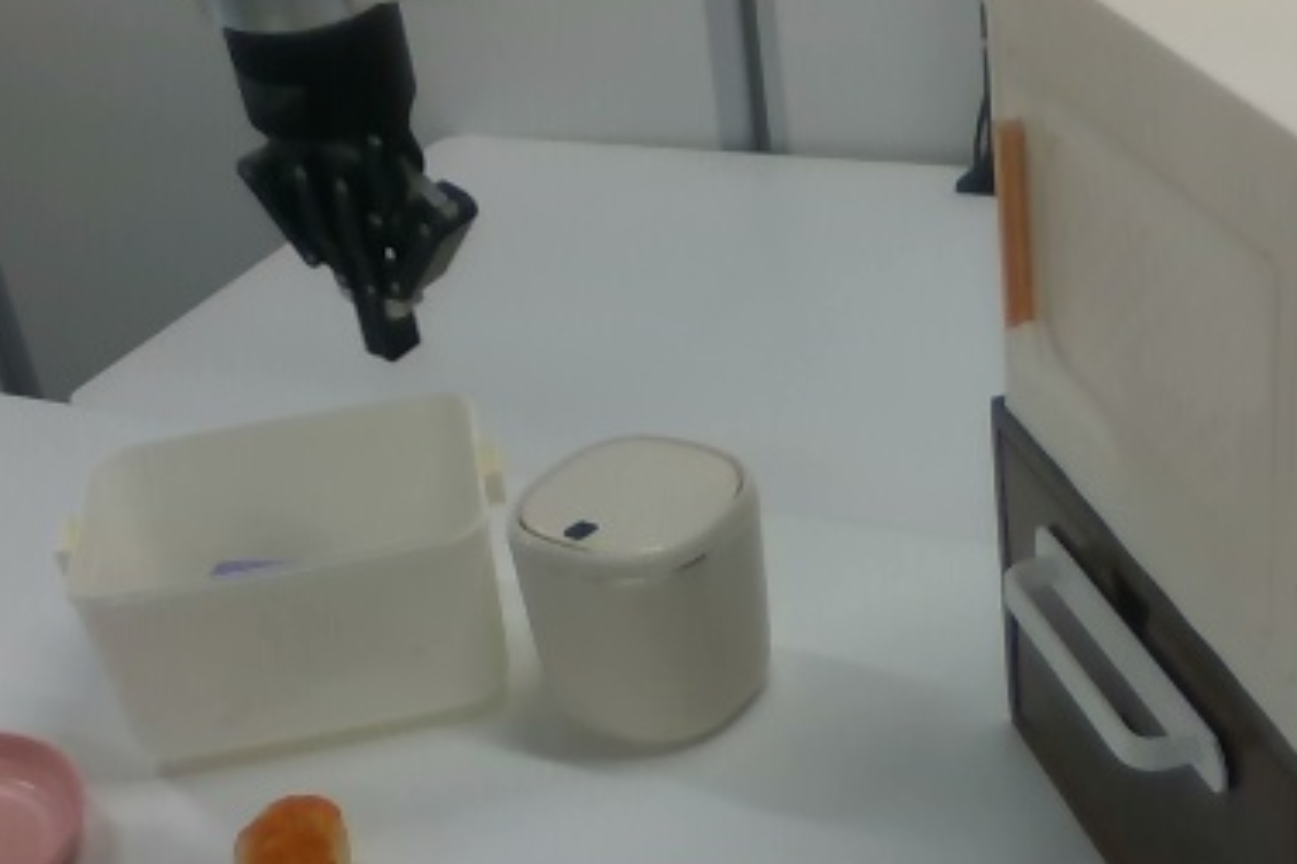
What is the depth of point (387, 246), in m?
0.943
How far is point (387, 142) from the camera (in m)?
0.895
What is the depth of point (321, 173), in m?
0.929
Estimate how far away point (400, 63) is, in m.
0.887
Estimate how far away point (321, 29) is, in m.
0.876
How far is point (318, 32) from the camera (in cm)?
87.4
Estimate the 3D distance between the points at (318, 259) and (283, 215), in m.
0.025
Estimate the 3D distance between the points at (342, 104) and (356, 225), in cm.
6.6
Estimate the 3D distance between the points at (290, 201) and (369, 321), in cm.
6.5
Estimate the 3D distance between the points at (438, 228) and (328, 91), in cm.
7.4
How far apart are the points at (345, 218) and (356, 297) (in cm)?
5.2
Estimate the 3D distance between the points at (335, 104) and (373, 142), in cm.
2.8
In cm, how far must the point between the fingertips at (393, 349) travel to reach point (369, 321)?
2.1
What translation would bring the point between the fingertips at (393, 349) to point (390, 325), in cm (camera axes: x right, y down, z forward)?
0.2, -0.8, -2.2
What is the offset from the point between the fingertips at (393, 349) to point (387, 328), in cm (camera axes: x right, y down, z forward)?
0.0, -0.7, -2.3
